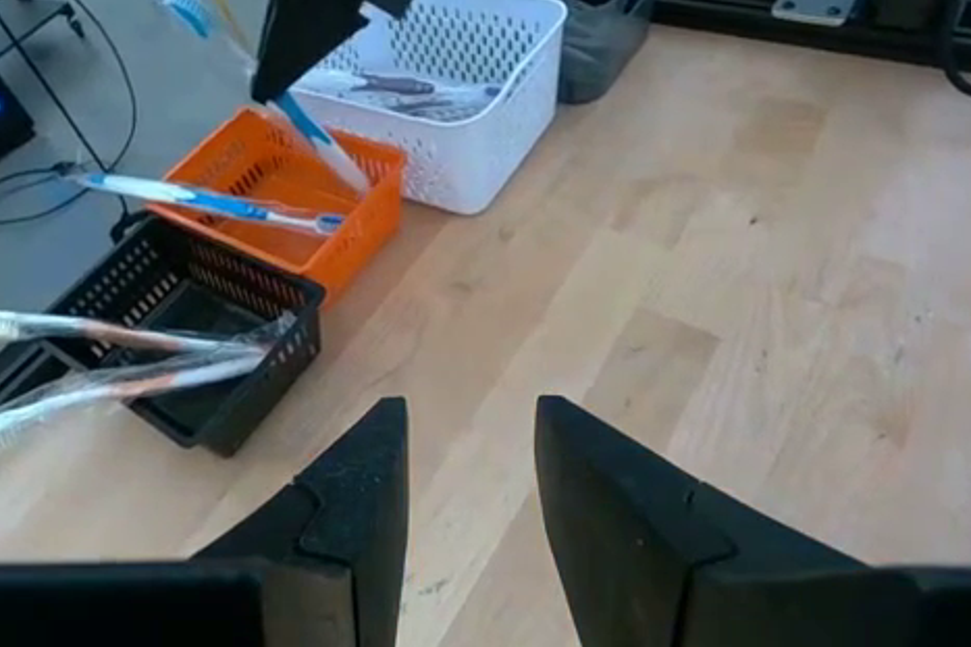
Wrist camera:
Q1. Find how much the white bin @ (x=450, y=90) is above or below the end effector axis, per the wrist camera. Report lengths in cm. Roughly is fine. Spell it out.
A1. three centimetres up

Q2. In the left-right direction, how far is the black bin @ (x=219, y=304) from the fingers in cm? Roughly is fine. Spell it out.
A2. fourteen centimetres left

Q3. In gripper-forward terms, how far away is the white bin @ (x=450, y=90) from the tips in cm? Roughly is fine. Spell it out.
A3. forty-three centimetres

Q4. How far past the fingertips, in the pointing direction, is the black bin @ (x=219, y=304) in cm? Roughly is fine. Spell it out.
A4. thirty-three centimetres

